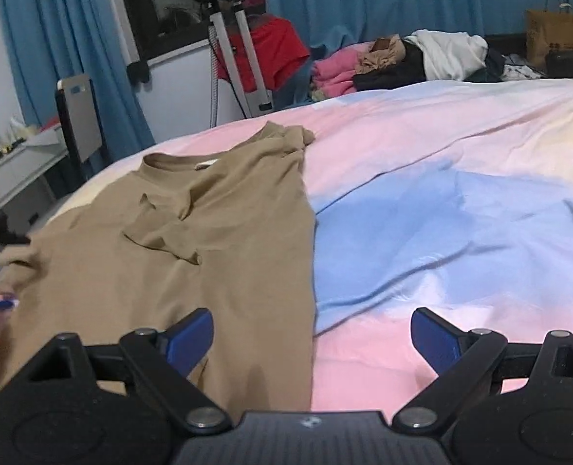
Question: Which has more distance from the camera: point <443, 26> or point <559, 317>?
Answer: Point <443, 26>, by depth.

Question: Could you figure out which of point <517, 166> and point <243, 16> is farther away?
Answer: The more distant is point <243, 16>.

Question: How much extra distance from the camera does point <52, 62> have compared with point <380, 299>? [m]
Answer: My estimate is 1.229 meters.

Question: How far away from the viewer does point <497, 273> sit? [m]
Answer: I'd estimate 0.234 meters.

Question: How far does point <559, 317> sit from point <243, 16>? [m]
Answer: 1.303 meters or so.

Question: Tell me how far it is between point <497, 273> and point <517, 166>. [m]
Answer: I'd say 0.189 meters.

